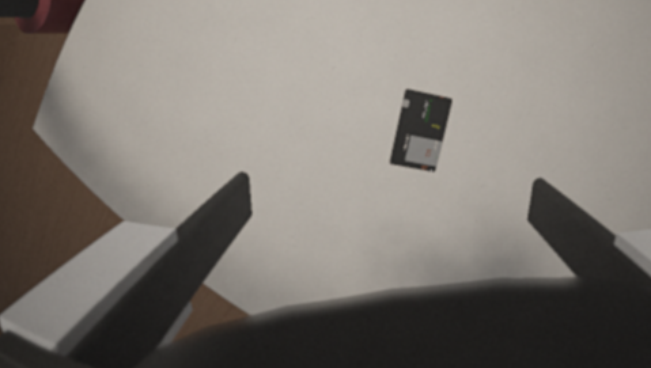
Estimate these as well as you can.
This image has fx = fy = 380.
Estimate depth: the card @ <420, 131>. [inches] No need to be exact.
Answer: 16 inches
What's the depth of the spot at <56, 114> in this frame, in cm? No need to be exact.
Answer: 44 centimeters
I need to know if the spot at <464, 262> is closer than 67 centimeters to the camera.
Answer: yes
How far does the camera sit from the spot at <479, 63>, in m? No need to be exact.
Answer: 0.36 meters
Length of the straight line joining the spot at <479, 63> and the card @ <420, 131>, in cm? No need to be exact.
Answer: 10 centimeters
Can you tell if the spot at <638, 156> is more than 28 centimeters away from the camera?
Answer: yes
